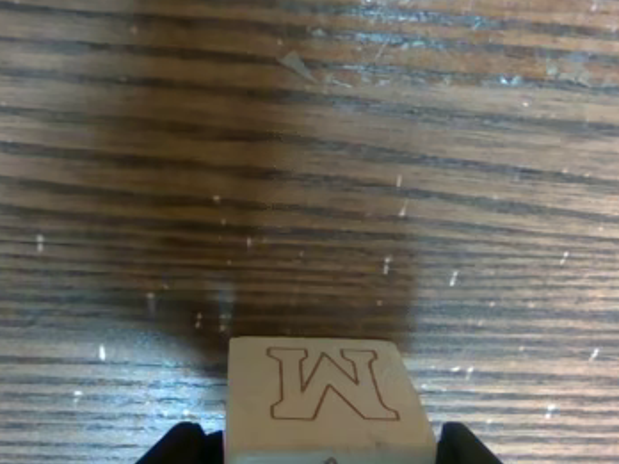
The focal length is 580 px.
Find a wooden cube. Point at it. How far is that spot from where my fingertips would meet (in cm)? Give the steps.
Where the fingertips would meet: at (300, 456), depth ≈ 9.5 cm
Wooden cube: at (329, 438), depth ≈ 8.1 cm
Forward = object depth - fingertip depth = 8.1 - 9.5 = -1.4 cm
Right of the fingertips ≈ 0.4 cm
Down from the fingertips ≈ -0.7 cm
Straight-line distance = √(forward² + right² + down²) = √((-1.4)² + 0.4² + (-0.7)²) = 1.6 cm
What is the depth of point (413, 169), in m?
0.097
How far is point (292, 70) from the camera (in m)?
0.089
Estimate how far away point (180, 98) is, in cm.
9.0
